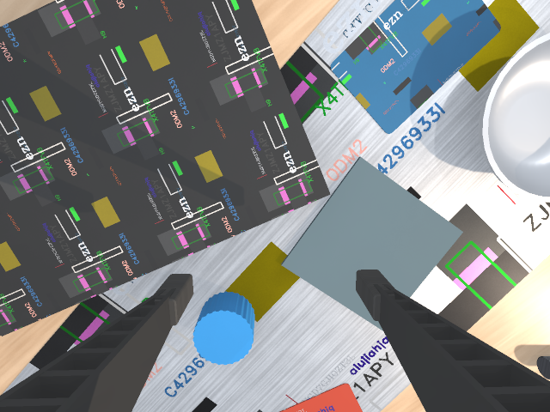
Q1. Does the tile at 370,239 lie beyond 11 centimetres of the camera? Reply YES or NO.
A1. YES

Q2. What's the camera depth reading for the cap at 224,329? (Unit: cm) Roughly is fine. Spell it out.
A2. Eighteen centimetres

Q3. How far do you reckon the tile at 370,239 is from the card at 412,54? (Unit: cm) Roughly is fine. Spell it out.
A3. Eleven centimetres

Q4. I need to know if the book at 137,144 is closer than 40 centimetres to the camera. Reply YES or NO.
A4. YES

